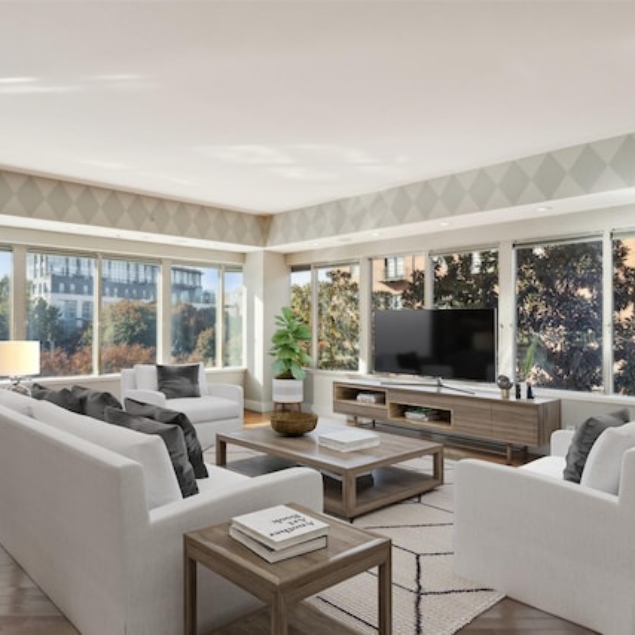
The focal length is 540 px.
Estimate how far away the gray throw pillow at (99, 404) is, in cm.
298.4
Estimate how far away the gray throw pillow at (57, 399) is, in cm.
318.5
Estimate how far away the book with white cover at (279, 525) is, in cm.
181.6
